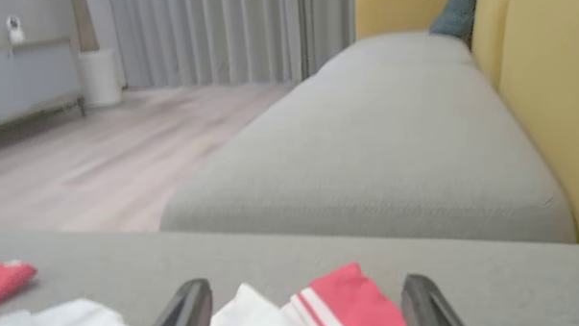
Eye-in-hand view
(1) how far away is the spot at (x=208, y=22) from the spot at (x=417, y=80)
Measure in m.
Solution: 3.05 m
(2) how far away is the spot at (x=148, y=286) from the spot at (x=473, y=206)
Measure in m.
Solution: 0.39 m
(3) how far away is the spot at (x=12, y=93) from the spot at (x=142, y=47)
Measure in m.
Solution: 1.66 m
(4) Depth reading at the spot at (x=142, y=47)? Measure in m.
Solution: 4.19 m
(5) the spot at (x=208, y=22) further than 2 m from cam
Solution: yes
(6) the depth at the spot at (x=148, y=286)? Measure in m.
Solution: 0.36 m
